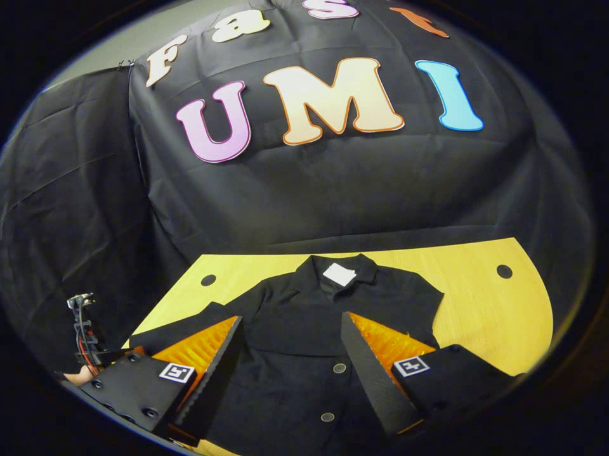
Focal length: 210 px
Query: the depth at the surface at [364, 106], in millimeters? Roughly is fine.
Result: 469 millimeters.
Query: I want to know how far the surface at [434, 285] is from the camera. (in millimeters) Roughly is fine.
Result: 369 millimeters.
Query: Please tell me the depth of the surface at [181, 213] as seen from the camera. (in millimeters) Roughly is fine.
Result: 775 millimeters.
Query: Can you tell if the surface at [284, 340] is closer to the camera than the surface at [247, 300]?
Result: Yes.
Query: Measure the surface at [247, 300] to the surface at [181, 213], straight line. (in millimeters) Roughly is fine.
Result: 579 millimeters.
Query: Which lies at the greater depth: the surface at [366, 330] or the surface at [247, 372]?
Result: The surface at [247, 372].
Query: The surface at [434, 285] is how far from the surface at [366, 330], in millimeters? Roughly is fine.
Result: 362 millimeters.
